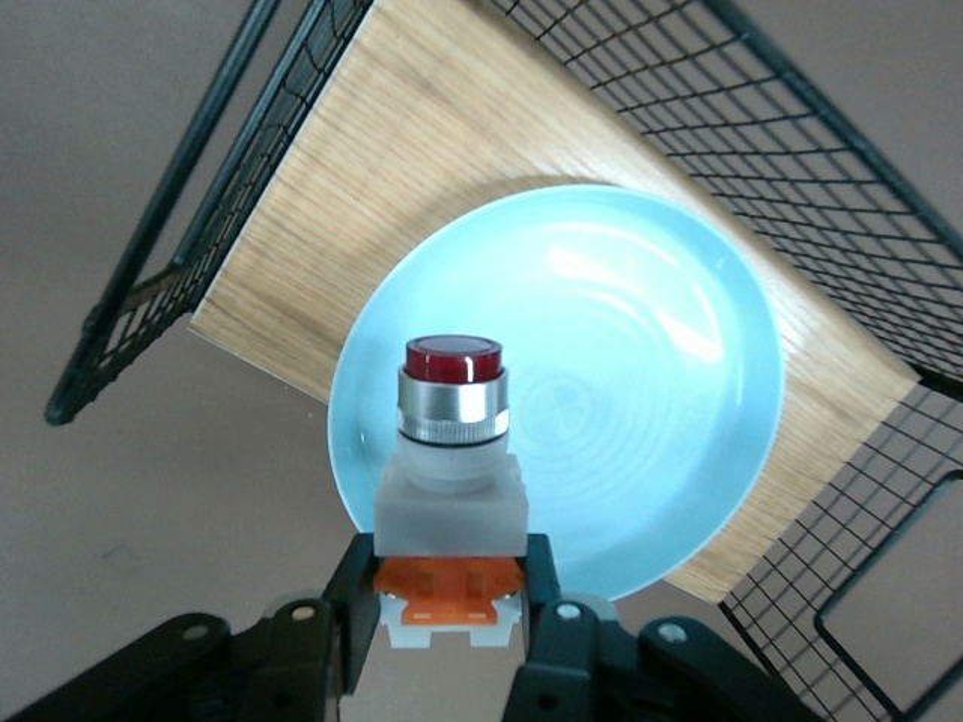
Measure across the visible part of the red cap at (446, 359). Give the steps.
True size ≈ 2.3 cm
Endpoints: (407, 359), (500, 359)
Size in pixels = 500 − 407 = 93 px
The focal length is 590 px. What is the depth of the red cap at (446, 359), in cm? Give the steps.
Distance from the camera = focal length × true size / size in pixels = 590 × 2.3 / 93 = 14.6 cm
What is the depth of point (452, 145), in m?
0.20
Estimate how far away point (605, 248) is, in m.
0.21
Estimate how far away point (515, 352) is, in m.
0.23
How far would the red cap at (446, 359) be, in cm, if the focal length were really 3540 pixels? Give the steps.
Distance from the camera = focal length × true size / size in pixels = 3540 × 2.3 / 93 = 87.5 cm
